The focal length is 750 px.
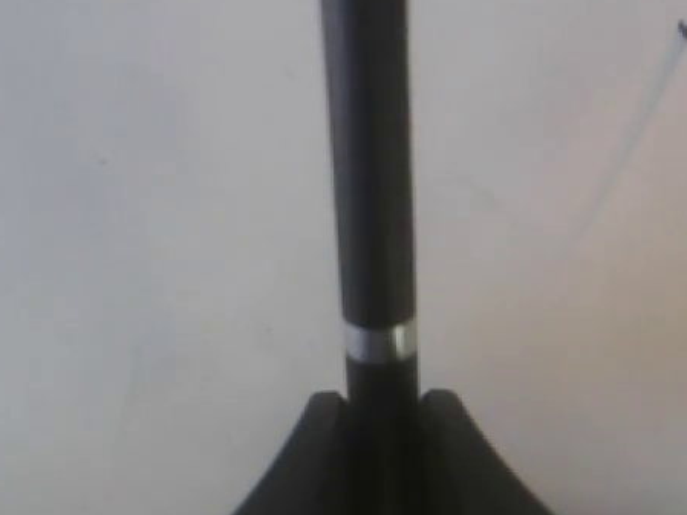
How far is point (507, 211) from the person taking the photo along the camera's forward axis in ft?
0.42

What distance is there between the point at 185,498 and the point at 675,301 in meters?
0.11

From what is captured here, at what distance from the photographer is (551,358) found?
14.2 centimetres

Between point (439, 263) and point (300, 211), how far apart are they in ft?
0.09

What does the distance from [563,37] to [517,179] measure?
0.078 ft

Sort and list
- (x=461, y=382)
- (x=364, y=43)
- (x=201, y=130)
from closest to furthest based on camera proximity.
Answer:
(x=364, y=43)
(x=201, y=130)
(x=461, y=382)

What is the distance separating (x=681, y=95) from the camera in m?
0.12

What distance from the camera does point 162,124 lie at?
123 millimetres

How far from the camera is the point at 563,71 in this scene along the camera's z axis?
11.6 cm

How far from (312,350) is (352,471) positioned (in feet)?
0.14

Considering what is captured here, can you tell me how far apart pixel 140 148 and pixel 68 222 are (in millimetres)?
20

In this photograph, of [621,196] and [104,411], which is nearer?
[621,196]

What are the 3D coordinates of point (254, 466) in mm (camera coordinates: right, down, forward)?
(-18, 44, 158)

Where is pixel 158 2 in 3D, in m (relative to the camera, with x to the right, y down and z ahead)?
(-0.028, -0.038, 0.114)

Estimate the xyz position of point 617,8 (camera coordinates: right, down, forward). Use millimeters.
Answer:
(41, -37, 111)

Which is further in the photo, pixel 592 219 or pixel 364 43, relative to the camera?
pixel 592 219

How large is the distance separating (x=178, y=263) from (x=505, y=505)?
7.6cm

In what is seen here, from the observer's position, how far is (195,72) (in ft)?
0.39

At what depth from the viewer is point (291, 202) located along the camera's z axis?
0.423 ft

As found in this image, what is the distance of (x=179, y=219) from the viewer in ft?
0.43

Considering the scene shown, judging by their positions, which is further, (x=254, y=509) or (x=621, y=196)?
(x=621, y=196)

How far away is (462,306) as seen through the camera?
0.14 metres

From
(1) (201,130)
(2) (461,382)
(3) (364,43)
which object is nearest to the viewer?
(3) (364,43)
